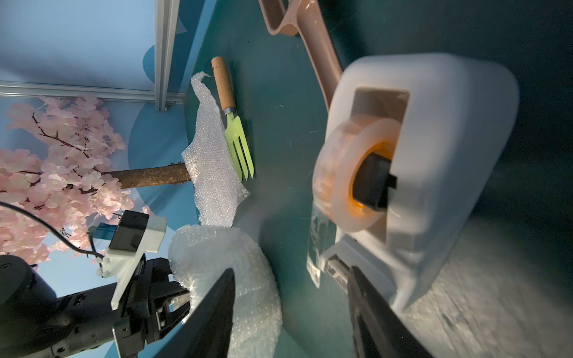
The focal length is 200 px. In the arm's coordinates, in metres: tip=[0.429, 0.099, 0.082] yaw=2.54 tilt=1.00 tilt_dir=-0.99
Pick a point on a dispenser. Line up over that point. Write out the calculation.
Dispenser: at (434, 155)
Where the gripper would land: (337, 262)
Offset right in the picture: about 0.044 m
Offset up in the picture: about 0.059 m
Picture right, in the arm's axes = (cos(yaw), sin(yaw)) = (cos(2.54), sin(2.54)) = (-0.824, 0.566)
Picture up, in the arm's axes = (-sin(yaw), cos(yaw)) = (-0.566, -0.824)
Move = offset right * picture right + offset up * picture up = 0.044 * (-0.824, 0.566) + 0.059 * (-0.566, -0.824) = (-0.070, -0.024) m
Target = tip + move = (0.429, 0.099) + (-0.070, -0.024) = (0.359, 0.075) m
Length of the move = sqrt((-0.070)^2 + (-0.024)^2) = 0.074 m
Already lined up (within 0.02 m)? 0.074 >= 0.02, so no
